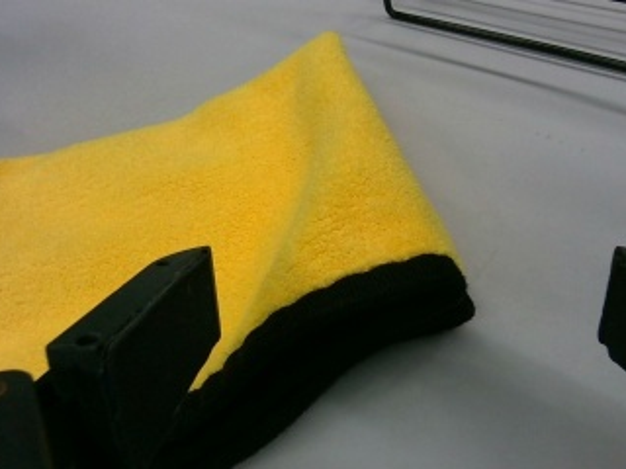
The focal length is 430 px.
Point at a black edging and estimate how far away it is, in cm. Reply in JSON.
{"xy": [394, 303], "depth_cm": 12.9}
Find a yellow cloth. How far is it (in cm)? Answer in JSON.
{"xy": [270, 180], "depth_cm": 17.5}
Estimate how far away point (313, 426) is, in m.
0.130
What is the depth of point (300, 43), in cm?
25.3
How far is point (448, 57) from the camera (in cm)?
22.5
